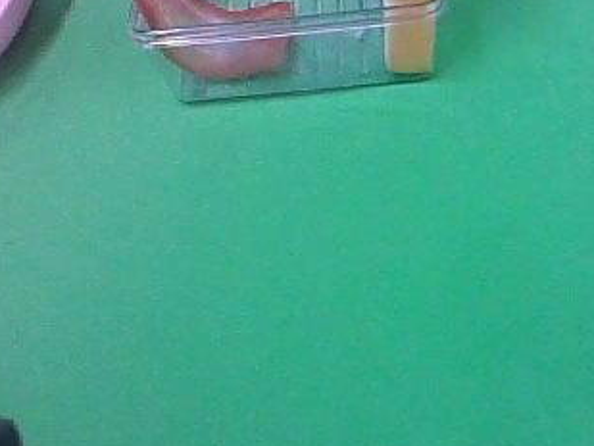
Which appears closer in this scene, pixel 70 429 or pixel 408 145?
pixel 70 429

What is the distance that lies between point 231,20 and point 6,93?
123 mm

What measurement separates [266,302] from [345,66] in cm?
11.7

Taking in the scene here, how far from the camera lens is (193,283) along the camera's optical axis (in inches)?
15.33

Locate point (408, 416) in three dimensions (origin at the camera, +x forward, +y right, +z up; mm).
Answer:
(342, 40, -69)

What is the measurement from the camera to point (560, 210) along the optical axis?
1.242 ft

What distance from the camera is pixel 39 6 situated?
49.4 cm

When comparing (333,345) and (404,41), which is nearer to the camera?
(333,345)

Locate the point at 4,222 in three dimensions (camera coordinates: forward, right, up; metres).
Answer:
(0.422, -0.123, 0.000)

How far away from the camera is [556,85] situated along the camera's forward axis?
0.413m

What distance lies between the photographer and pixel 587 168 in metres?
0.387

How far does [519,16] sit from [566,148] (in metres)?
0.080

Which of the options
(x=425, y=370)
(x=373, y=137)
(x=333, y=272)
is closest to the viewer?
(x=425, y=370)

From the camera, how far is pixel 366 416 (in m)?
0.345

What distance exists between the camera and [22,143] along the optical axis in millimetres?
445

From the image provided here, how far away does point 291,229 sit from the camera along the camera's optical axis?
39.6 centimetres

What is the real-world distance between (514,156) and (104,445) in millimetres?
197

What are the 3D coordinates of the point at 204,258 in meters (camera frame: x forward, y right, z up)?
(0.395, -0.037, -0.014)

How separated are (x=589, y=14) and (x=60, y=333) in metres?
0.269

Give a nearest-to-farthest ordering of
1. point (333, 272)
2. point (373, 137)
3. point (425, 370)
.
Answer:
1. point (425, 370)
2. point (333, 272)
3. point (373, 137)

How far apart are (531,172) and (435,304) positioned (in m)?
0.073

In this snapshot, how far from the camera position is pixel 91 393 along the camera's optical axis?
1.217 ft
